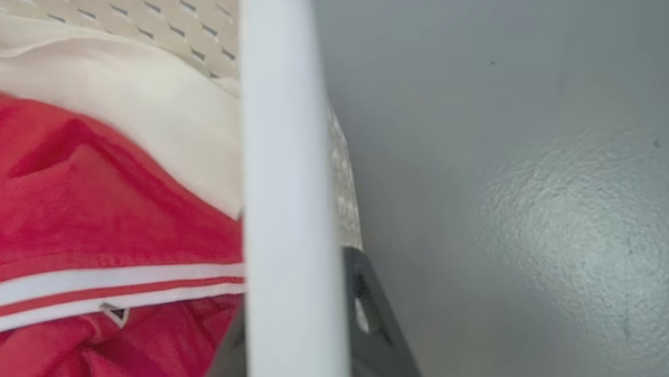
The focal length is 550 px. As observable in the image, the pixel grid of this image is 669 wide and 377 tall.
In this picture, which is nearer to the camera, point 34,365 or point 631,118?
point 34,365

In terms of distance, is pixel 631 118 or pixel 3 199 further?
pixel 631 118

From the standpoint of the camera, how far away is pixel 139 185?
0.17m

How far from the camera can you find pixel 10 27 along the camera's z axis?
0.568 ft

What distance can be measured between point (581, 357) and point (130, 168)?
0.602 feet

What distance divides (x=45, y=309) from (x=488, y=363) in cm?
16.8

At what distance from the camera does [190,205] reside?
0.562 ft

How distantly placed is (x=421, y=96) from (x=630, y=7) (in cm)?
8.5

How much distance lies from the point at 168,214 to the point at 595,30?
0.586ft

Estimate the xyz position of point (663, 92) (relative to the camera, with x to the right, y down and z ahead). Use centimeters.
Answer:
(12.5, -3.6, 21.8)

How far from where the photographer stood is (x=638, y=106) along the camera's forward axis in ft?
0.72

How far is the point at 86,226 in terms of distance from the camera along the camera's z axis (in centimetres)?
15.7

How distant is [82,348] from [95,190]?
4.8 centimetres

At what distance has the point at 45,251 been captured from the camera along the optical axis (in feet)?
0.49

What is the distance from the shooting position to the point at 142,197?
16.9 cm

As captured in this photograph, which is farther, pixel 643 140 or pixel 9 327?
pixel 643 140

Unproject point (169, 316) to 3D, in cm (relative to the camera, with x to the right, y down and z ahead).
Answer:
(-5.3, 4.1, 17.1)

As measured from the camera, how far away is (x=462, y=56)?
0.24 meters

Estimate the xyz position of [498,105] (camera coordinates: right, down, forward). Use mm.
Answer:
(67, -34, 233)

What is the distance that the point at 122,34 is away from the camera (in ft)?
0.58

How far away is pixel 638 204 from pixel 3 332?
22.7 cm
